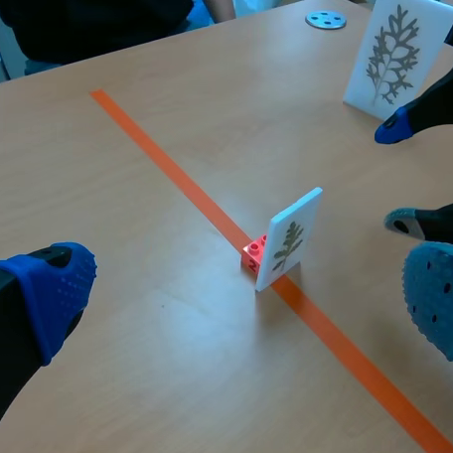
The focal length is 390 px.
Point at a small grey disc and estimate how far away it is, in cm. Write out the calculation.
Location: (322, 20)
Edges: (306, 19), (346, 19)
Size in the image = 346 - 306 = 40 px
Real size ~ 7.7 cm
Depth = focal length * real size / size in the image = 390 * 7.7 / 40 = 75.1 cm
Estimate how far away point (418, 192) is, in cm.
44.7
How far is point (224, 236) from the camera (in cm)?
39.3
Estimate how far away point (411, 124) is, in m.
0.337
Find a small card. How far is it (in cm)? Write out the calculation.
Location: (408, 28)
Edges: (364, 37), (430, 69)
Size in the image = sqrt((430 - 364)**2 + (69 - 37)**2) = 73 px
Real size ~ 9.2 cm
Depth = focal length * real size / size in the image = 390 * 9.2 / 73 = 49.2 cm
